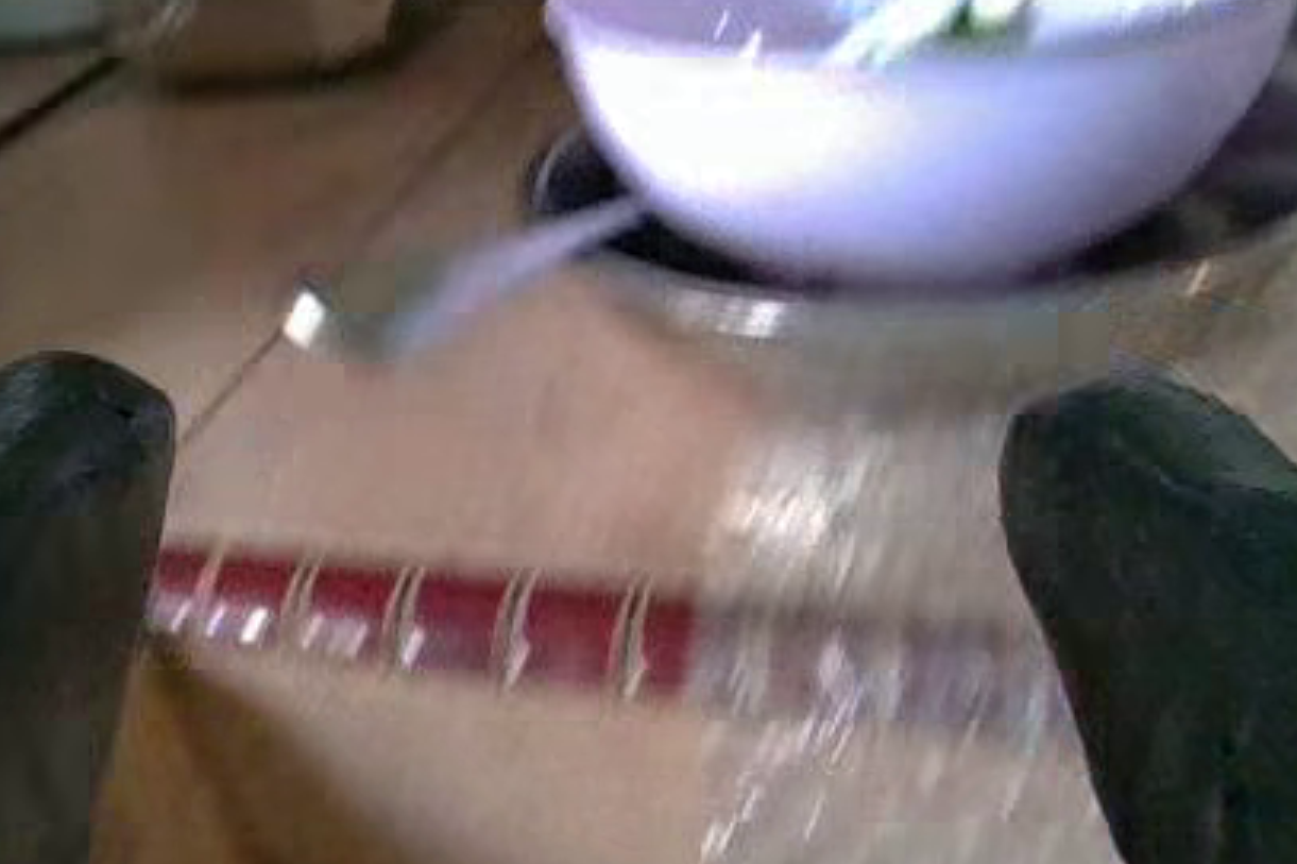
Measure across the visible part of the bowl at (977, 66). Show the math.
Actual size ~ 12.3 cm
Edges: (581, 101), (1283, 40)
Size in the image = sqrt((1283 - 581)**2 + (101 - 40)**2) = 705 px
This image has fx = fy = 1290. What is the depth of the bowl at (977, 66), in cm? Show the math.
Depth = focal length * actual size / size in the image = 1290 * 12.3 / 705 = 22.5 cm
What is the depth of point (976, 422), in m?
0.230
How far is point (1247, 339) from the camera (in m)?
0.237
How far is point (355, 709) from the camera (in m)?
0.229
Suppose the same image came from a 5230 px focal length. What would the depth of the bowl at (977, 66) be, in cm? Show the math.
Depth = focal length * actual size / size in the image = 5230 * 12.3 / 705 = 91.2 cm
